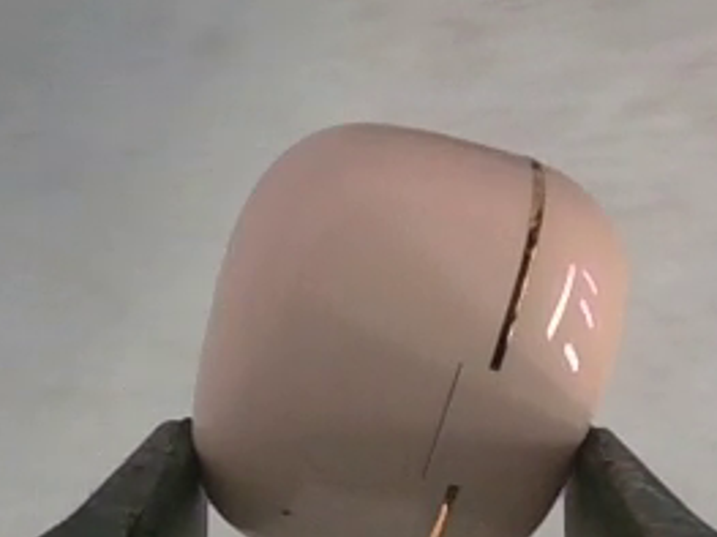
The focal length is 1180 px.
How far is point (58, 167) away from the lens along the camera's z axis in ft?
0.670

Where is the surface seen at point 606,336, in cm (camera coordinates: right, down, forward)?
(2.8, 0.8, 13.1)

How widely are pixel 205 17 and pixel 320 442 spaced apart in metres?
0.097

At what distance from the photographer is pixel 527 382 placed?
124 millimetres

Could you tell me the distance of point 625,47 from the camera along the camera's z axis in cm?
20.9

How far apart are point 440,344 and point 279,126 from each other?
0.306 feet

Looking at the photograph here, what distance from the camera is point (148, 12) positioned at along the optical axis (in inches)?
7.78

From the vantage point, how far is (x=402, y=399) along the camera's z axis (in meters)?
0.123

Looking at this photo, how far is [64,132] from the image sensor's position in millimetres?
202

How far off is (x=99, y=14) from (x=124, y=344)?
0.193 feet

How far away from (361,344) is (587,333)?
1.00 inches

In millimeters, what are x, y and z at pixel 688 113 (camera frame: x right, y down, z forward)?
(61, -29, 214)

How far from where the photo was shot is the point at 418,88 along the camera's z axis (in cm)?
20.7

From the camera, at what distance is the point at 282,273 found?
12.4cm

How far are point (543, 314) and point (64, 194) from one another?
109 millimetres

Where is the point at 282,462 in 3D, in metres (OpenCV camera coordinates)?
(-0.008, 0.021, 0.128)

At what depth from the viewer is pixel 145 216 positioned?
20.9 centimetres
